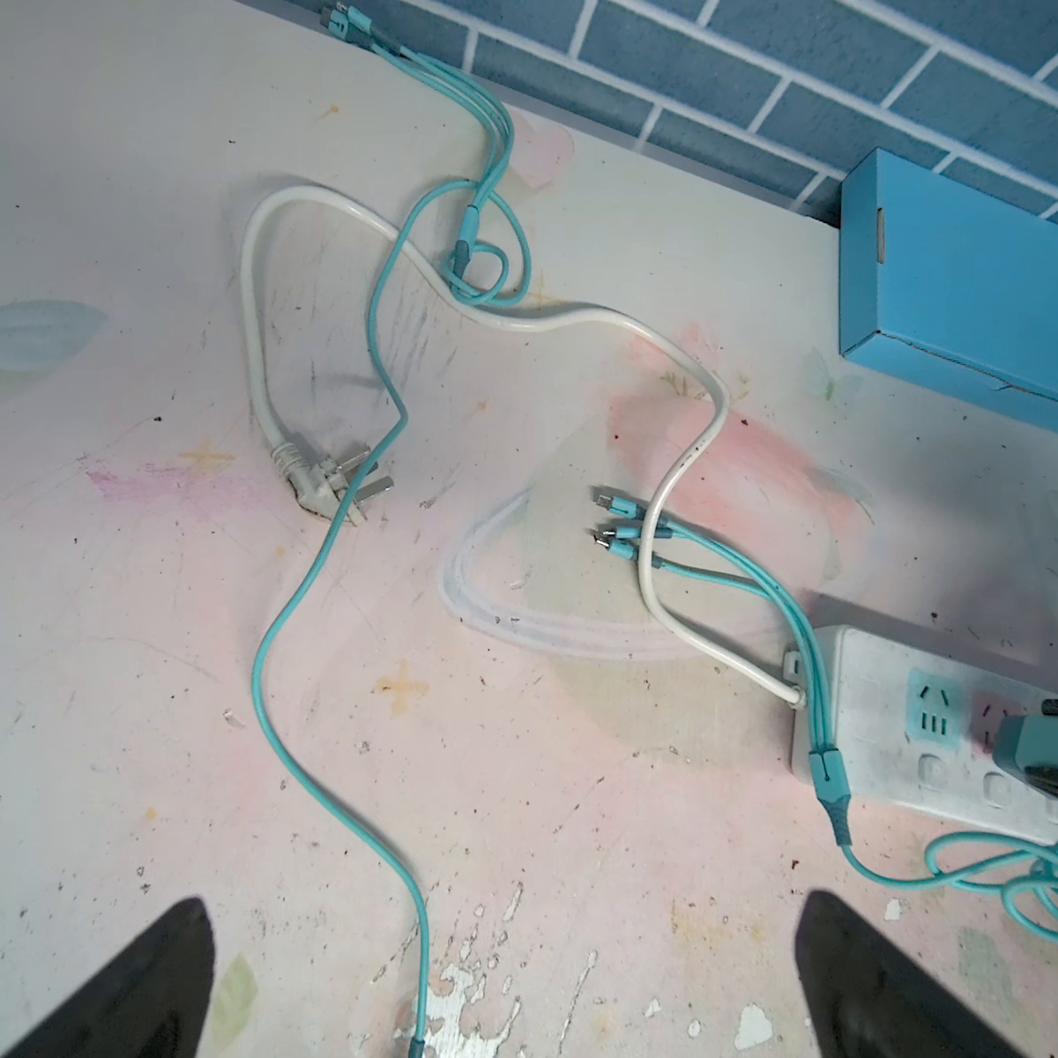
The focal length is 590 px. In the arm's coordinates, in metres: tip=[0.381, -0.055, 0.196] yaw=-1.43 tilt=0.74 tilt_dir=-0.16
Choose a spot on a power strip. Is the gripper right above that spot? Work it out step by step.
Power strip: pixel (920, 707)
Where the gripper would land: (397, 785)
Offset right in the picture ≈ 0.261 m
Offset up in the picture ≈ 0.032 m
Picture right, in the arm's axes = (cos(yaw), sin(yaw)) = (cos(-1.43), sin(-1.43)) = (0.140, -0.990)
Picture up, in the arm's axes = (-sin(yaw), cos(yaw)) = (0.990, 0.140)
Move = offset right × picture right + offset up × picture up = 0.261 × (0.140, -0.990) + 0.032 × (0.990, 0.140) = (0.068, -0.254) m
New position = tip + move = (0.381, -0.055) + (0.068, -0.254) = (0.449, -0.309) m
Length of the move = √(0.068² + (-0.254)²) = 0.263 m
Lined up (within 0.02 m)? 0.263 ≥ 0.02, so no
